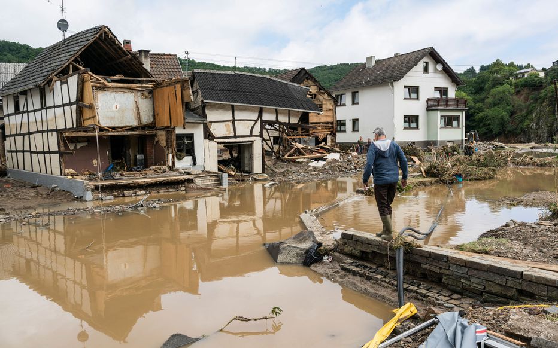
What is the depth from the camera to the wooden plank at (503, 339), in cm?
366.4
